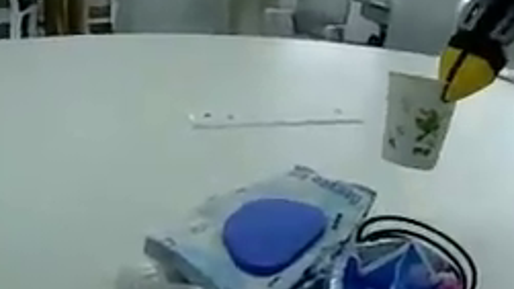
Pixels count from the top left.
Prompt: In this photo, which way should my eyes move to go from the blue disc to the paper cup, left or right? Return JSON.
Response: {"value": "right"}

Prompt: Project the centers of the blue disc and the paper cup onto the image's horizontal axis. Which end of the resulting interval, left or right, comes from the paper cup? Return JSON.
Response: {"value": "right"}

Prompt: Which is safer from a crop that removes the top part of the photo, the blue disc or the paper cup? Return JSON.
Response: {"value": "the blue disc"}

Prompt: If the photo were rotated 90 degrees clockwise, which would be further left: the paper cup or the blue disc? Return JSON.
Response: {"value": "the blue disc"}

